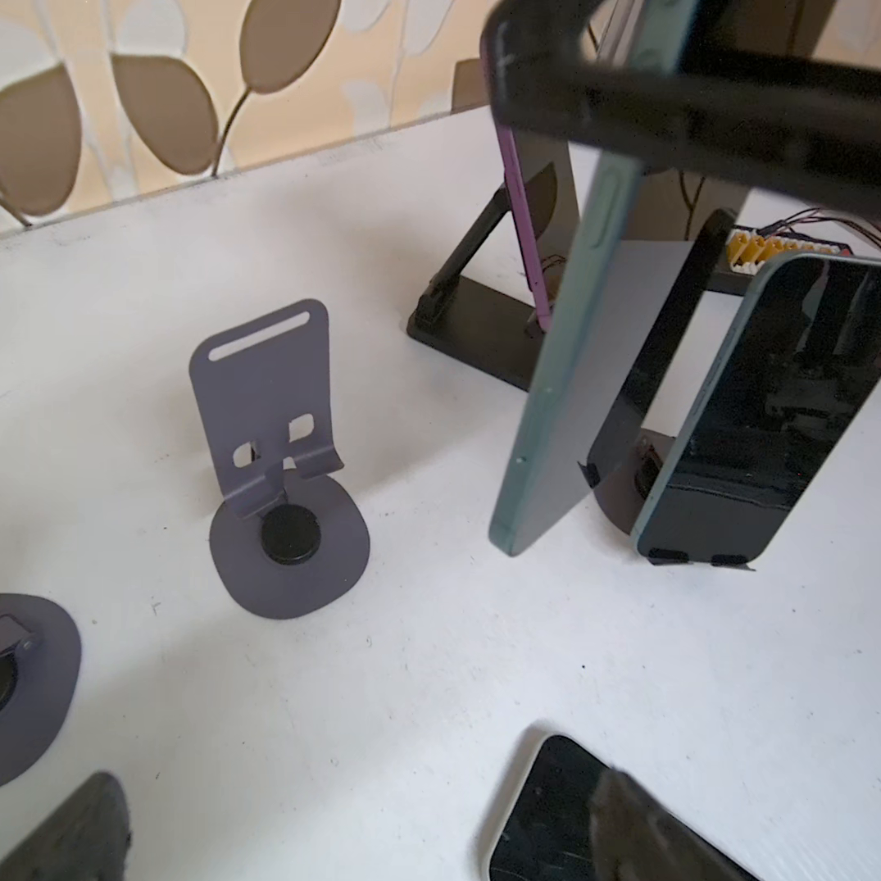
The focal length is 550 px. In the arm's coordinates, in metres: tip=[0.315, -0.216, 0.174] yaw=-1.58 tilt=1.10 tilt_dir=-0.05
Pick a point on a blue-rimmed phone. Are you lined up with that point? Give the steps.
Blue-rimmed phone: at (788, 408)
Going straight down, the gripper lands at: (325, 873)
Gap right in the image ~ 0.197 m
Gap up in the image ~ 0.157 m
Image right, in the arm's axes = (cos(yaw), sin(yaw)) = (cos(-1.58), sin(-1.58)) = (-0.009, -1.000)
Image up, in the arm's axes = (-sin(yaw), cos(yaw)) = (1.000, -0.009)
Move = gap right * image right + gap up * image up = 0.197 * (-0.009, -1.000) + 0.157 * (1.000, -0.009) = (0.155, -0.198) m
New position = tip + move = (0.315, -0.216) + (0.155, -0.198) = (0.470, -0.414) m
Length of the move = sqrt(0.155**2 + (-0.198)**2) = 0.251 m
Lined up (within 0.02 m)? 0.251 >= 0.02, so no
